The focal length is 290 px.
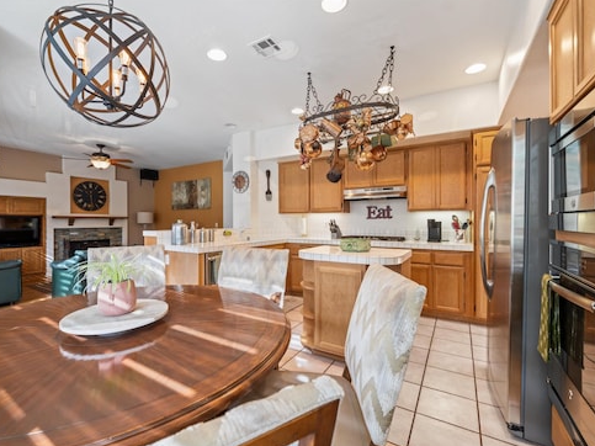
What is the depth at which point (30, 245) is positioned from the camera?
599 centimetres

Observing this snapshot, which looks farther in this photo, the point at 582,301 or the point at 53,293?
the point at 53,293

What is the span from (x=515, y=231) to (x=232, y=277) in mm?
1780

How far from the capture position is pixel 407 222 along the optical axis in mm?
4440

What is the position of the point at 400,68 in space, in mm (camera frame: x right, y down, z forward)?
(1030, -1558, 3006)

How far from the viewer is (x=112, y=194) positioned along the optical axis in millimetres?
7382

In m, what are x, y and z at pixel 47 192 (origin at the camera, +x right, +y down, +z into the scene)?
(-5.59, -0.67, 6.25)

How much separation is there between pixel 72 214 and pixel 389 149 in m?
7.03

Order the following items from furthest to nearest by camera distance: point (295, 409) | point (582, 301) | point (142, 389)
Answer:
1. point (582, 301)
2. point (142, 389)
3. point (295, 409)

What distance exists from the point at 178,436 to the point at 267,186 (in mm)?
4990

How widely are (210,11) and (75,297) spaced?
2142mm

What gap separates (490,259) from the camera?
2.11 meters

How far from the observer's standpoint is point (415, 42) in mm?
2573

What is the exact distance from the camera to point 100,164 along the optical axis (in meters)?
5.11

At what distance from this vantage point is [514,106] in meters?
2.80

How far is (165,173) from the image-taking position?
27.2 feet

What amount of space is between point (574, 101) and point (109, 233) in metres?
8.72

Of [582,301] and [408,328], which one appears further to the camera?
[582,301]

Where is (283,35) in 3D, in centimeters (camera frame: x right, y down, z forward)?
(-12, -156, 242)

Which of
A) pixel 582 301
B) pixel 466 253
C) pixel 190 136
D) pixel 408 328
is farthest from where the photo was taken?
pixel 190 136

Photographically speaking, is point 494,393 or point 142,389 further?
point 494,393

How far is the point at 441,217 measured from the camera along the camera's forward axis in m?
4.21

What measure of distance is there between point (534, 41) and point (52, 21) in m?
2.61
